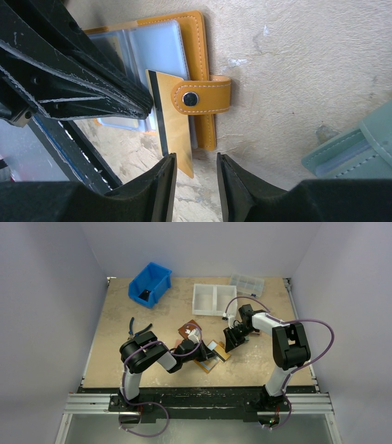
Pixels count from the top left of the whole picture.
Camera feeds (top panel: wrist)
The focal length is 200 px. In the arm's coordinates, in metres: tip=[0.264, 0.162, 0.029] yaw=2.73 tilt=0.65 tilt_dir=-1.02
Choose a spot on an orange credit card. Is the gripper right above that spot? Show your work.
Orange credit card: at (177, 133)
Spot straight below the gripper: (210, 148)
Error right in the picture ~ -0.022 m
Error up in the picture ~ 0.015 m
Picture right, in the arm's axes = (cos(yaw), sin(yaw)) = (cos(2.73), sin(2.73)) = (-0.916, 0.400)
Picture up, in the arm's axes = (-sin(yaw), cos(yaw)) = (-0.400, -0.916)
Move = error right * picture right + error up * picture up = -0.022 * (-0.916, 0.400) + 0.015 * (-0.400, -0.916) = (0.014, -0.023) m
Goal = tip + move = (0.264, 0.162) + (0.014, -0.023) = (0.278, 0.139) m
Distance to move = sqrt(0.014**2 + (-0.023)**2) = 0.027 m
Lined up (within 0.02 m)? 0.027 >= 0.02, so no
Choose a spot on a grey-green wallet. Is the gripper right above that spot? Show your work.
Grey-green wallet: at (355, 148)
Spot straight below the gripper: (210, 148)
Error right in the picture ~ 0.088 m
Error up in the picture ~ 0.034 m
Picture right, in the arm's axes = (cos(yaw), sin(yaw)) = (cos(2.73), sin(2.73)) = (-0.916, 0.400)
Picture up, in the arm's axes = (-sin(yaw), cos(yaw)) = (-0.400, -0.916)
Move = error right * picture right + error up * picture up = 0.088 * (-0.916, 0.400) + 0.034 * (-0.400, -0.916) = (-0.094, 0.004) m
Goal = tip + move = (0.264, 0.162) + (-0.094, 0.004) = (0.170, 0.166) m
Distance to move = sqrt((-0.094)**2 + 0.004**2) = 0.094 m
Lined up (within 0.02 m)? 0.094 >= 0.02, so no
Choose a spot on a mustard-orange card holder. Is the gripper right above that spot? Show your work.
Mustard-orange card holder: at (200, 41)
Spot straight below the gripper: (210, 148)
Error right in the picture ~ -0.006 m
Error up in the picture ~ 0.082 m
Picture right, in the arm's axes = (cos(yaw), sin(yaw)) = (cos(2.73), sin(2.73)) = (-0.916, 0.400)
Picture up, in the arm's axes = (-sin(yaw), cos(yaw)) = (-0.400, -0.916)
Move = error right * picture right + error up * picture up = -0.006 * (-0.916, 0.400) + 0.082 * (-0.400, -0.916) = (-0.027, -0.078) m
Goal = tip + move = (0.264, 0.162) + (-0.027, -0.078) = (0.237, 0.084) m
Distance to move = sqrt((-0.027)**2 + (-0.078)**2) = 0.083 m
Lined up (within 0.02 m)? 0.083 >= 0.02, so no
